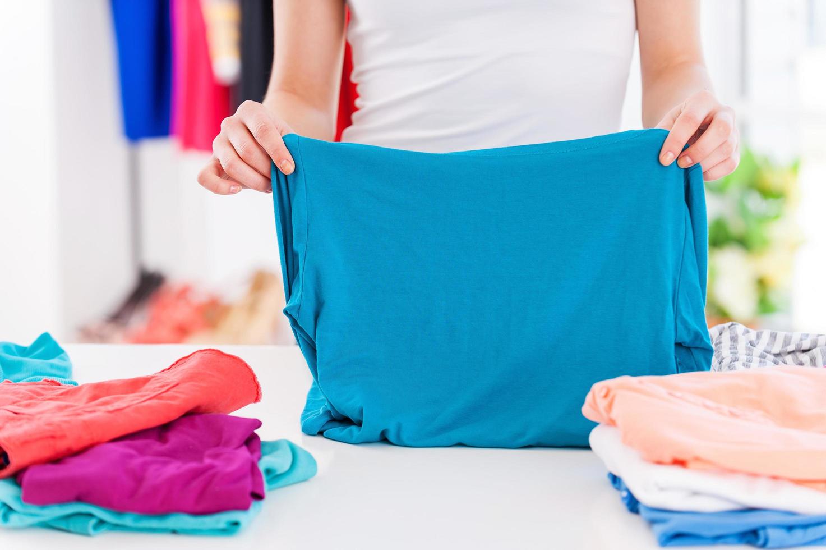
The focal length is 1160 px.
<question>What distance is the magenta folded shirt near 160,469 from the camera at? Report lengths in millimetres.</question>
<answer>933 millimetres</answer>
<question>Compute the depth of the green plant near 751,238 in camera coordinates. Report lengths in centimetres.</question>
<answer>284.3 centimetres</answer>
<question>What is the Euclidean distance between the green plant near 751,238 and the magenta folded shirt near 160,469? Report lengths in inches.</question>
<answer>86.1 inches</answer>
